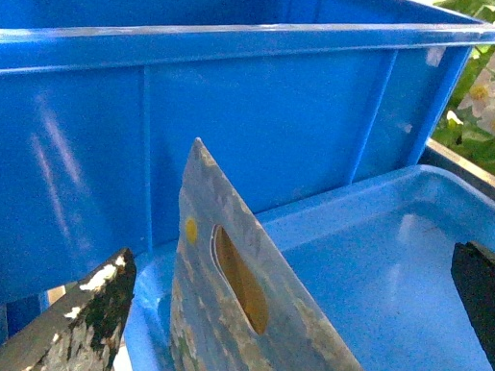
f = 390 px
Question: In gripper coordinates, how is the flower gift bag @ x=250, y=332 offset from the fingertips, in centimetres? Positive means right and up and forward.
Answer: -1.3, -4.1, 0.9

Question: How big is the gap between the gripper tips and the blue bin @ x=311, y=79, in centimetres?
Answer: 19.1

